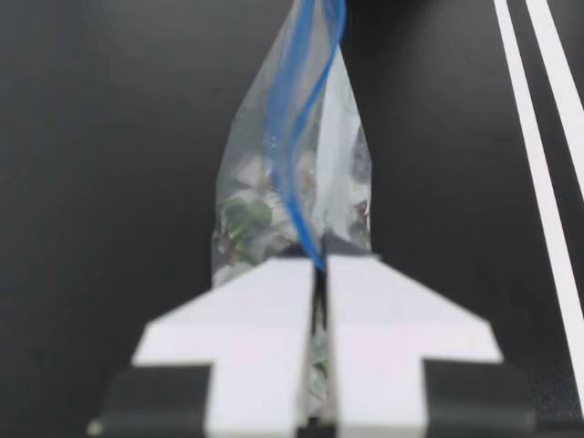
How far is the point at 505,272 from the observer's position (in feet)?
0.949

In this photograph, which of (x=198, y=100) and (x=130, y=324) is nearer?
(x=130, y=324)

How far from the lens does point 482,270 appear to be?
289mm

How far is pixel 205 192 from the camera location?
30.0 cm

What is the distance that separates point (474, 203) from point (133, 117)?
0.195 metres

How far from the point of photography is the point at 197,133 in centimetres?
32.4

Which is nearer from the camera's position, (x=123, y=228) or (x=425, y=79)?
(x=123, y=228)

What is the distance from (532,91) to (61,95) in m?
0.288

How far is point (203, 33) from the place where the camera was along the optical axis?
1.242ft

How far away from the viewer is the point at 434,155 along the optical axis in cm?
33.5

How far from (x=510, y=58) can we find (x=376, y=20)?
0.097 meters

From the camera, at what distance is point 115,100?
13.24 inches

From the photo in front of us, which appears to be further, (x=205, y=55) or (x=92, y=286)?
(x=205, y=55)

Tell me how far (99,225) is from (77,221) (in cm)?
1.2

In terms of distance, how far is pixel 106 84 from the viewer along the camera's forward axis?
344 mm

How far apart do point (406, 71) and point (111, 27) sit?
7.62 inches

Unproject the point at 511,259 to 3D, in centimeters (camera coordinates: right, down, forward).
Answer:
(10.2, 2.2, 29.4)

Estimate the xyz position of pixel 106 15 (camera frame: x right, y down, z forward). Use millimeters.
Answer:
(-134, -133, 384)

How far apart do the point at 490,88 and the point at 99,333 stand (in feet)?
0.900

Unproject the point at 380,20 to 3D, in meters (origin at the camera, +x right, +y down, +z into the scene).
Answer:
(0.050, -0.140, 0.417)

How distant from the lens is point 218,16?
0.390 m
